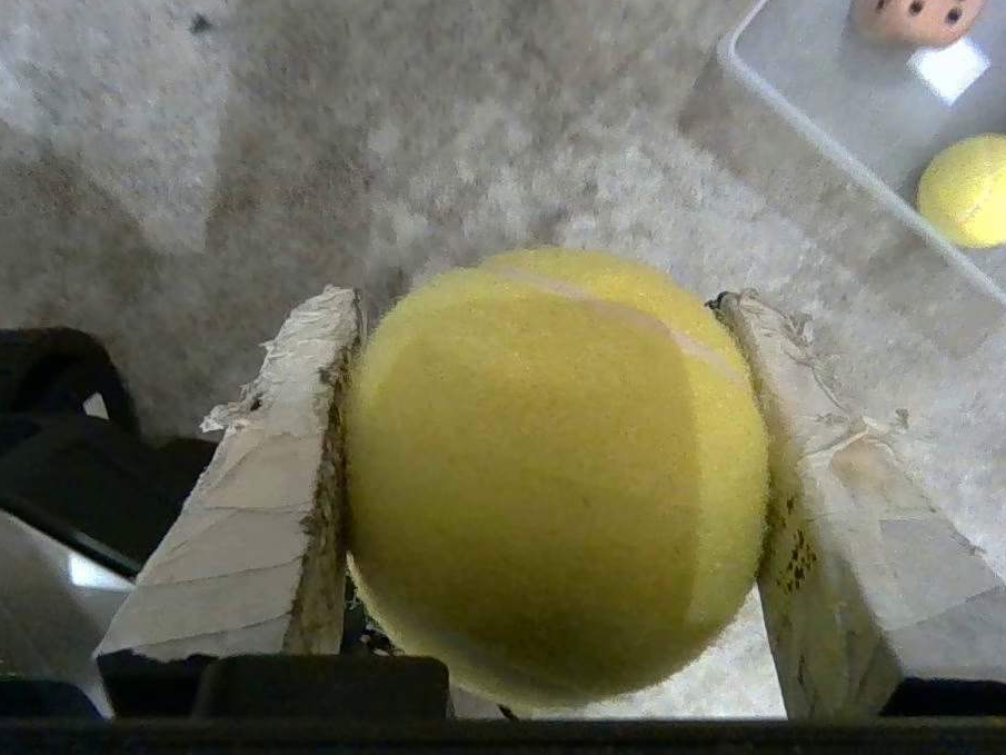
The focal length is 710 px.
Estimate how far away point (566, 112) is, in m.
0.45
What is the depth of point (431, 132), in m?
0.45
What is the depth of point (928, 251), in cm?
46.4
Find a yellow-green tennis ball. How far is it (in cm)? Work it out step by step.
Location: (988, 180)
Opposite edges: (984, 136), (984, 247)
Apparent size = 247 - 136 = 111 px
Physical size: about 6.3 cm
Depth = focal length * physical size / apparent size = 710 * 6.3 / 111 = 40.3 cm
